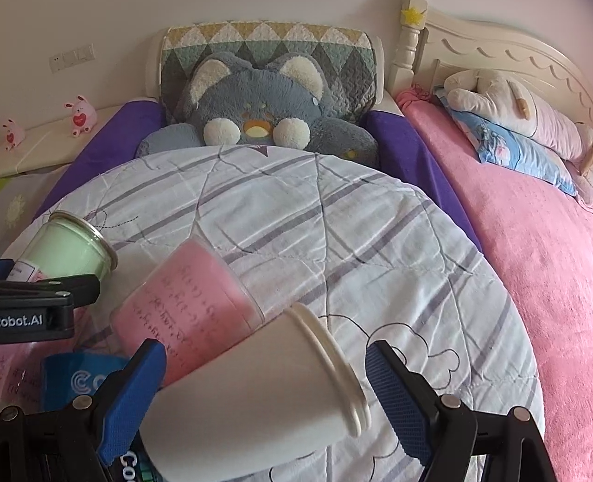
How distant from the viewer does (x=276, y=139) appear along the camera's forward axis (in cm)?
70.3

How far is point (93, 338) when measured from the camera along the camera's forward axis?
0.153 metres

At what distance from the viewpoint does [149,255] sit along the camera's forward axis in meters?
0.204

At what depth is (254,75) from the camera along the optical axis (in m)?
0.660

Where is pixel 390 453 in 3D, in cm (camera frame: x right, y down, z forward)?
(6.0, 12.3, 12.9)

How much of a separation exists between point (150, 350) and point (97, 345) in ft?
0.341

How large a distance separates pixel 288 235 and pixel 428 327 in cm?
13.1

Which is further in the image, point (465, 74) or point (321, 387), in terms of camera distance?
point (465, 74)

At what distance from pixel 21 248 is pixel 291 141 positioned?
627 millimetres

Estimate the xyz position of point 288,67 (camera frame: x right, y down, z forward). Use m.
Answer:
(-0.008, -0.470, 0.673)

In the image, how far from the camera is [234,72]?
66.6cm

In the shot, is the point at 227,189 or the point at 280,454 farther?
the point at 227,189

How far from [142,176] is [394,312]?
0.270 m

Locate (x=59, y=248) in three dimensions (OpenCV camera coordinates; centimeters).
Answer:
(-14.3, 0.1, 13.0)

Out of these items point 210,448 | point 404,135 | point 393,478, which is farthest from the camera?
point 404,135

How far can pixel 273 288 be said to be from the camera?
19.8cm

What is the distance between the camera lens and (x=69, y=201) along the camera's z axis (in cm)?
23.7

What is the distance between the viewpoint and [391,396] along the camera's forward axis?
86 millimetres

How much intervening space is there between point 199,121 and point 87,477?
792mm

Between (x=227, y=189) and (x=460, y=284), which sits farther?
(x=227, y=189)

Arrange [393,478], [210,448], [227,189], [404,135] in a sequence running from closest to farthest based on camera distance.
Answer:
[210,448] → [393,478] → [227,189] → [404,135]

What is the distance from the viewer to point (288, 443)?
97mm

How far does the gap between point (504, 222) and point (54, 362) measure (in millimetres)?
742
